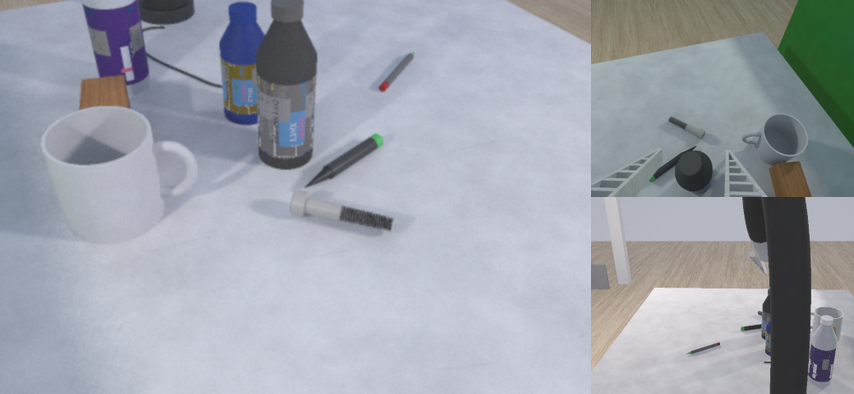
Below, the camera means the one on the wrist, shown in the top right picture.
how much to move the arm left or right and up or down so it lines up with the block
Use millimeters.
Right 150 mm, down 110 mm
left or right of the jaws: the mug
Right
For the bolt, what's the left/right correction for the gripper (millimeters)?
Left 63 mm
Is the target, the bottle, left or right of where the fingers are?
Left
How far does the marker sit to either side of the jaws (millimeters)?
Left 95 mm
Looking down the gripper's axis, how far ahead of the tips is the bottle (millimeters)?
About 45 mm
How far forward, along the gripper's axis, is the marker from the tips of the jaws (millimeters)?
About 180 mm
